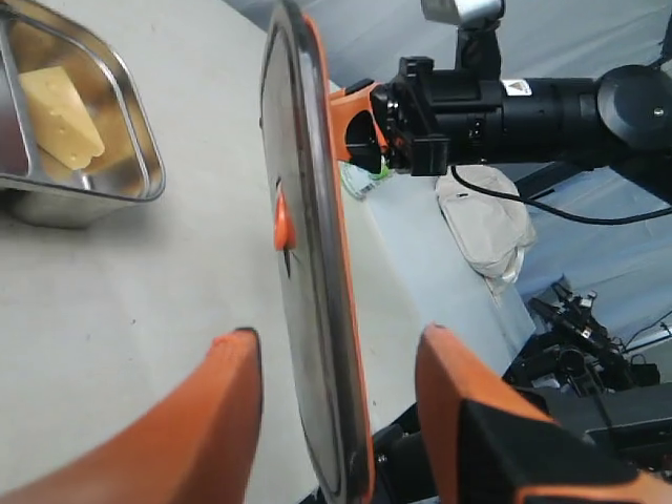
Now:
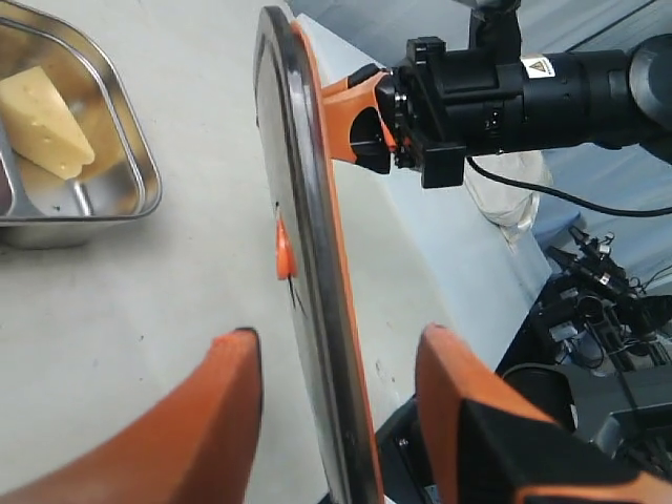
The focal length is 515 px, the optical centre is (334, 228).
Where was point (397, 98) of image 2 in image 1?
[389, 105]
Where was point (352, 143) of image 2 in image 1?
[347, 144]
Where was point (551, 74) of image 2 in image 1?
[528, 92]
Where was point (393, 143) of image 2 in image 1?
[384, 143]
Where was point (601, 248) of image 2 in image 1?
[583, 302]
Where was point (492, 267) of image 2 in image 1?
[477, 314]
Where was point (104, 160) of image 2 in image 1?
[112, 154]
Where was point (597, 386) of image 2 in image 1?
[574, 406]
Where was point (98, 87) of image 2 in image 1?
[113, 90]
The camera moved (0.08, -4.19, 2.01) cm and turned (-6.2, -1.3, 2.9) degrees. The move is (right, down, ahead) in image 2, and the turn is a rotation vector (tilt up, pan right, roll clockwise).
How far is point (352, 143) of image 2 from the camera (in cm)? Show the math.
Match in image 1: (347, 144)
Lens distortion: small
With the camera's turn undone = (347, 144) rotated by (6.2, 1.3, -2.9) degrees = (353, 85)
Disparity in y = 85 − 143 = -58 px
Pixels from centre = 85 − 228 = -143 px
Depth = (focal length × move down − pixels from centre × move ahead) ÷ disparity = (515 × (-4.19) − (-143) × 2.01) ÷ (-58) = (-2157.85 − (-287.43)) ÷ (-58) = -1870.42 ÷ (-58) = 32.2 cm
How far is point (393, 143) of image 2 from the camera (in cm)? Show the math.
Match in image 1: (384, 143)
Lens distortion: small
With the camera's turn undone = (384, 143) rotated by (6.2, 1.3, -2.9) degrees = (391, 81)
Disparity in y = 81 − 143 = -62 px
Pixels from centre = 81 − 228 = -147 px
Depth = (focal length × move down − pixels from centre × move ahead) ÷ disparity = (515 × (-4.19) − (-147) × 2.01) ÷ (-62) = (-2157.85 − (-295.47)) ÷ (-62) = -1862.38 ÷ (-62) = 30.0 cm
